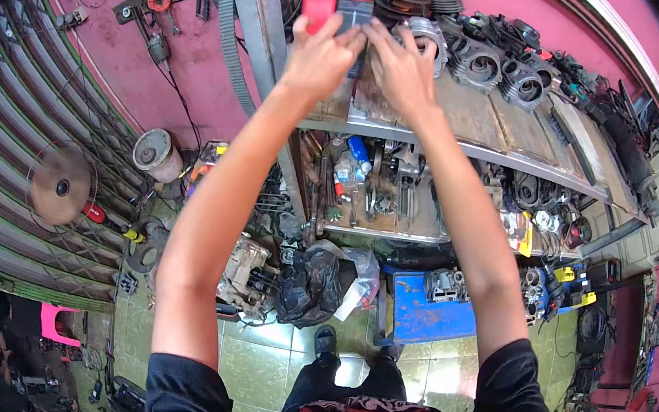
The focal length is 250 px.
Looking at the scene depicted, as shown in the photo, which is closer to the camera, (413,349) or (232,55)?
(232,55)

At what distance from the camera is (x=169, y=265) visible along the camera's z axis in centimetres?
20.5

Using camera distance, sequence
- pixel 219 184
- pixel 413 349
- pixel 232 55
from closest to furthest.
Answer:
pixel 219 184
pixel 232 55
pixel 413 349

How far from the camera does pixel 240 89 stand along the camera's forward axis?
342 mm

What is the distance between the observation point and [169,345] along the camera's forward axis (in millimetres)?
171

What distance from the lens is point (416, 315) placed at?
2.704 feet

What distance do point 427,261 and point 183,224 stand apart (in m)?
1.247

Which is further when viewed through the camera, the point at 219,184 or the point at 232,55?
the point at 232,55

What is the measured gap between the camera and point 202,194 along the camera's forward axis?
0.754ft

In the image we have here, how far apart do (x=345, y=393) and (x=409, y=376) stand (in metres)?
0.793

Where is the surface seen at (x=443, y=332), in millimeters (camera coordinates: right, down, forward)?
(442, 477, 808)

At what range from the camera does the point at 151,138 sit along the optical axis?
1.312m

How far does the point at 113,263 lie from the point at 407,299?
1.852 m

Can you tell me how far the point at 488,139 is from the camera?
1.340 feet

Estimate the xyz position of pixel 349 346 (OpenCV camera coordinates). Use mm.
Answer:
(112, 757, 1206)

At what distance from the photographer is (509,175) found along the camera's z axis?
93.0cm

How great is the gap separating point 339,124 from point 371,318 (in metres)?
1.153

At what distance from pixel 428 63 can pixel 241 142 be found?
27.2 centimetres

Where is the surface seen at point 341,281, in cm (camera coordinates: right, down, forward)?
(6.0, 36.1, 116.6)

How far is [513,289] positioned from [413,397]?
1307mm

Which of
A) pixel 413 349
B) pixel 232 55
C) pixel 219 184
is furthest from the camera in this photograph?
pixel 413 349

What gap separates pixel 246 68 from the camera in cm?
32.1
